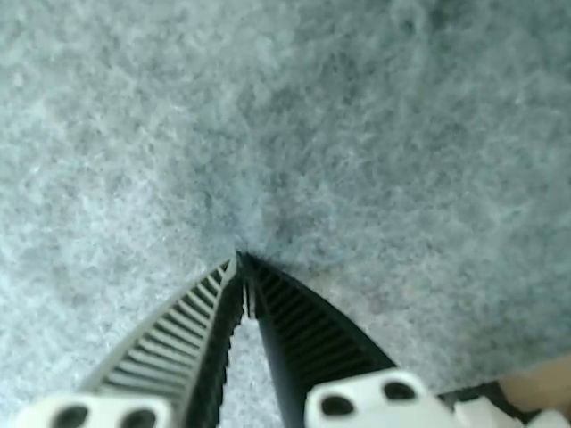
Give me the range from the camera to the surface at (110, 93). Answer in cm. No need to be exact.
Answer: ~13 centimetres
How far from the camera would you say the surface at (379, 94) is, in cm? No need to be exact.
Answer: ~12 centimetres
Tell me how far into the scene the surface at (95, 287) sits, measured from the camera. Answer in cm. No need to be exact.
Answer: ~16 centimetres
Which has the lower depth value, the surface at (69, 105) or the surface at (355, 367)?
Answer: the surface at (355, 367)
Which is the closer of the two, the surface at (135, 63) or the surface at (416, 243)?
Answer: the surface at (135, 63)
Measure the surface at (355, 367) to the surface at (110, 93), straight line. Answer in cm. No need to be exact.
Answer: ~11 centimetres
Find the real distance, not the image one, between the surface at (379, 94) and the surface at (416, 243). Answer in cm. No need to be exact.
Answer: ~5 centimetres
